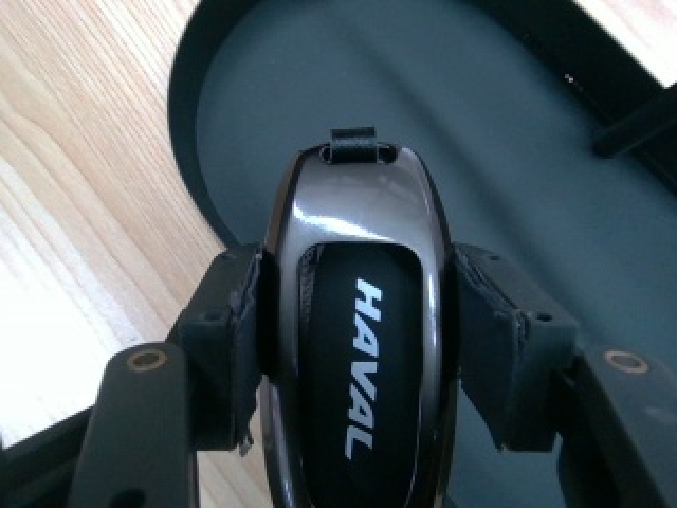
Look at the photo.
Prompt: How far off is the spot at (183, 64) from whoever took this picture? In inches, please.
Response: 7.3in

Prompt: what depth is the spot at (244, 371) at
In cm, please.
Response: 7.8cm

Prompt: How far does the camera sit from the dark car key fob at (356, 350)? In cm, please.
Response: 8.7cm

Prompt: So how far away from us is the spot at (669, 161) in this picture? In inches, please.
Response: 7.3in

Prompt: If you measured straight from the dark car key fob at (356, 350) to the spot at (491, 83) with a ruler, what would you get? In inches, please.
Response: 6.2in

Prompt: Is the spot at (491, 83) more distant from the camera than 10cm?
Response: Yes

